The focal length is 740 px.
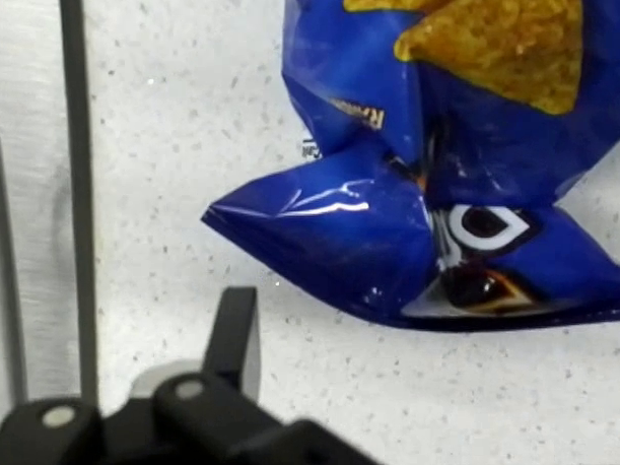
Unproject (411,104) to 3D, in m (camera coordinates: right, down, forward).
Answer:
(0.025, -0.031, 0.180)

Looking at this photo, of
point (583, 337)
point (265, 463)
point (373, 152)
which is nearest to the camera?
point (265, 463)

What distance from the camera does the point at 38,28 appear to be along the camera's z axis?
0.768 feet

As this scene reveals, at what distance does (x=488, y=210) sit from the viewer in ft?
0.653

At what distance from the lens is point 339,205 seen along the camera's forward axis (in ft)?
0.632

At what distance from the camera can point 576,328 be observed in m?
0.279

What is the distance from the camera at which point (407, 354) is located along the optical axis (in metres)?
0.289

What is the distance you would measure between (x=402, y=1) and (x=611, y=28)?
5.1 cm

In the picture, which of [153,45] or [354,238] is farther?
[153,45]

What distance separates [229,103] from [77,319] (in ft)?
0.349

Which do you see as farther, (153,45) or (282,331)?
(282,331)

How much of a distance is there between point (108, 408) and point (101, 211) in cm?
9.1

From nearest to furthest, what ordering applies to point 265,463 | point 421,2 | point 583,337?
1. point 265,463
2. point 421,2
3. point 583,337

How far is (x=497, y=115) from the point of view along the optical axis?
0.185m

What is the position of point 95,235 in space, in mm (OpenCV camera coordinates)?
(-78, 1, 272)

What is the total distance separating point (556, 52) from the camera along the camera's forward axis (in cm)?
17.6

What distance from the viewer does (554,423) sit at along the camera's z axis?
11.83 inches

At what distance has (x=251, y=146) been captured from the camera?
0.827 feet

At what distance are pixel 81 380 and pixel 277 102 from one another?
14.1 centimetres

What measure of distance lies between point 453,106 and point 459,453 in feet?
0.592

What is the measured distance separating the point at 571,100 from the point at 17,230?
0.634ft

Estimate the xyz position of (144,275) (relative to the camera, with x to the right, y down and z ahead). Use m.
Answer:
(-0.062, 0.016, 0.278)

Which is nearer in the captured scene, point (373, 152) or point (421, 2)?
point (421, 2)
